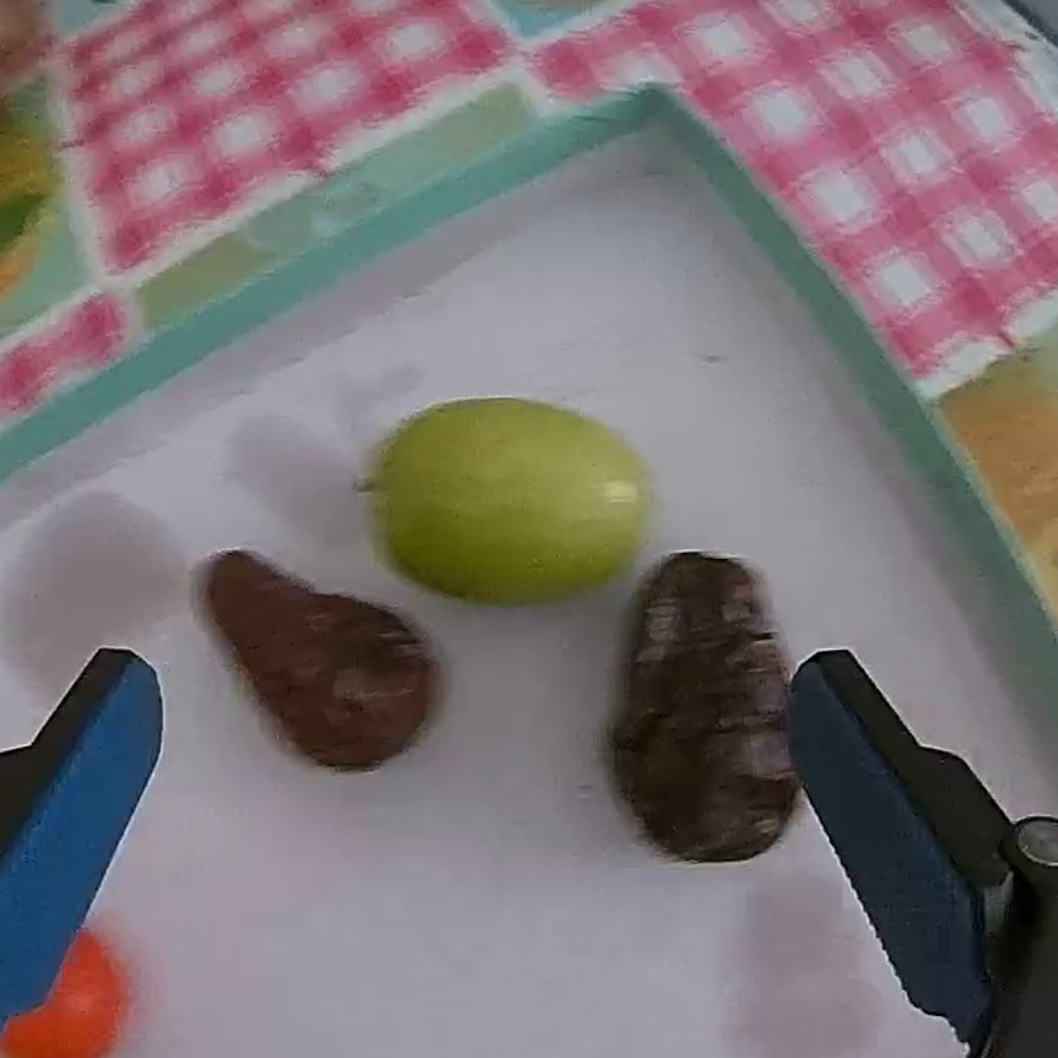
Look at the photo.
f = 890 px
Query: how wide would u say the green fruit at [500, 501] is
Result: 49 millimetres
Query: Give the depth of the tray at [443, 1044] relative to the camera.
Result: 150 millimetres
Query: How far is the dark wrinkled fruit at [701, 756] to the tray at [443, 1044]?
Result: 86 millimetres
